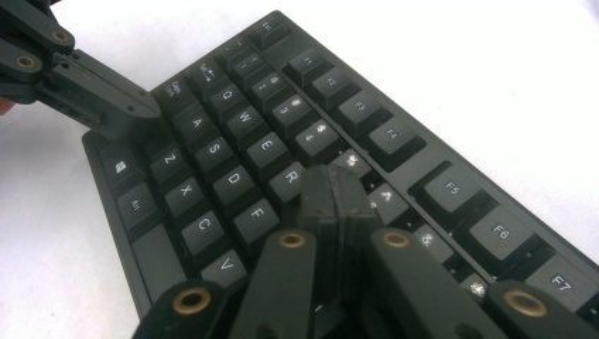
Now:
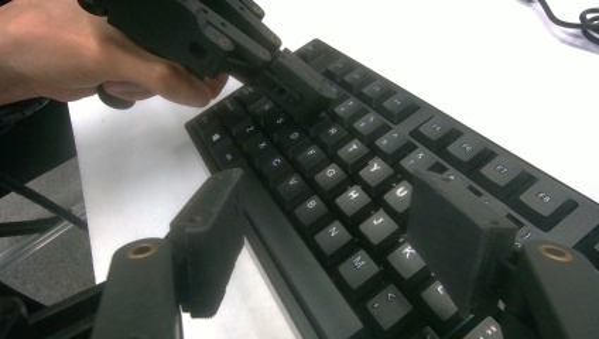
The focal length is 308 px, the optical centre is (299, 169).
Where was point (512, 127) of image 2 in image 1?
[553, 176]
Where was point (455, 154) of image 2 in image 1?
[484, 245]
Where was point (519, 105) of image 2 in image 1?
[563, 138]
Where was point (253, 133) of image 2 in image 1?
[174, 166]
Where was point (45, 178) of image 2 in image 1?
out of view
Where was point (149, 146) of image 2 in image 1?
[36, 161]
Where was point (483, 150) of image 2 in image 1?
[529, 241]
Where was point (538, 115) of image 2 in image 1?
[593, 157]
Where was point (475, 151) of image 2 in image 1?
[516, 242]
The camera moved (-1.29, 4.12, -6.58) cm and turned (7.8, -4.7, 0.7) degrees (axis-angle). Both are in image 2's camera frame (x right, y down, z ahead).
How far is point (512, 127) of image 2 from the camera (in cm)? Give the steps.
Match in image 1: (553, 176)
Lens distortion: small
Without the rotation = (553, 176) rotated by (-7.8, 4.7, -0.7) degrees = (603, 217)
Disparity in x = 603 − 512 = 91 px
Pixels from centre = 603 − 299 = 304 px
Depth = (focal length × move right − pixels from centre × move ahead) ÷ disparity = (308 × (-1.29) − 304 × (-6.58)) ÷ 91 = (-397.32 − (-2000.32)) ÷ 91 = 1603 ÷ 91 = 17.6 cm
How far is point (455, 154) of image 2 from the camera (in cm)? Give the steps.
Match in image 1: (484, 245)
Lens distortion: small
Without the rotation = (484, 245) rotated by (-7.8, 4.7, -0.7) degrees = (531, 294)
Disparity in y = 294 − 154 = 140 px
Pixels from centre = 294 − 169 = 125 px
Depth = (focal length × move down − pixels from centre × move ahead) ÷ disparity = (308 × 4.12 − 125 × (-6.58)) ÷ 140 = (1268.96 − (-822.5)) ÷ 140 = 2091.46 ÷ 140 = 14.9 cm
